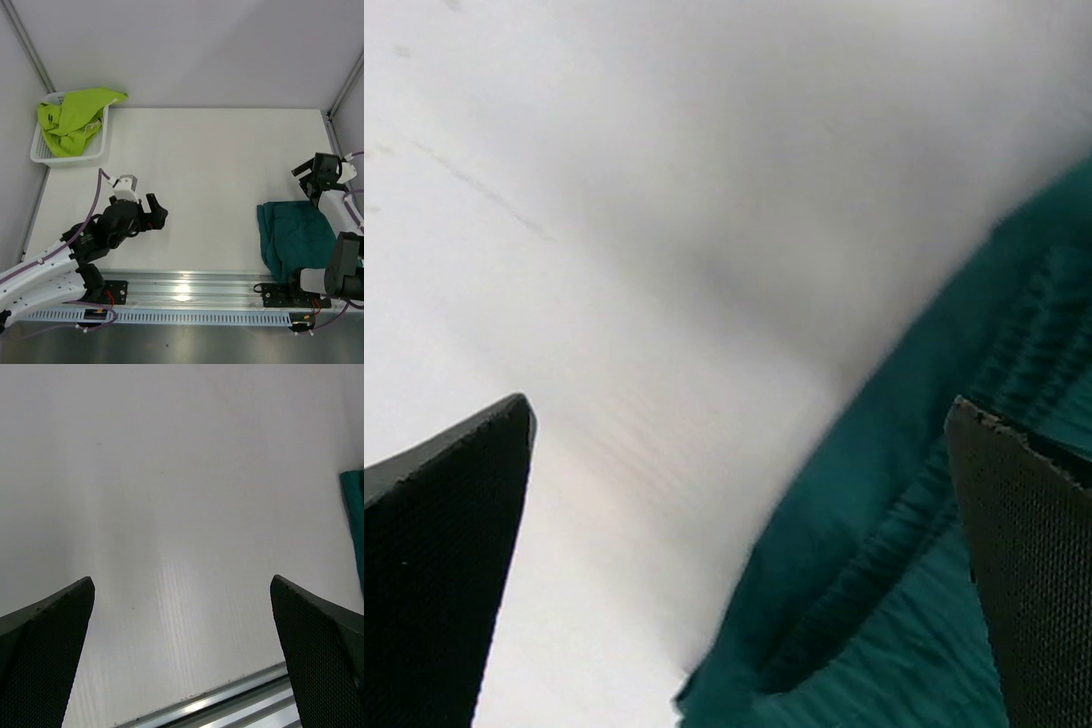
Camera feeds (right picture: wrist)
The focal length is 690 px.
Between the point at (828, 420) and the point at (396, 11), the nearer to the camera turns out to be the point at (828, 420).
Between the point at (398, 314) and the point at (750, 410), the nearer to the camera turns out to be the point at (750, 410).
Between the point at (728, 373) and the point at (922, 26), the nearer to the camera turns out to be the point at (922, 26).
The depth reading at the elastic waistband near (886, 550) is 22.8 centimetres.
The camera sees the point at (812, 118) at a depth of 23.8 centimetres.
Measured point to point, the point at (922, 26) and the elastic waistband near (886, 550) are 17.0 centimetres apart.
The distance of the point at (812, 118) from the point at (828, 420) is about 10.4 centimetres.
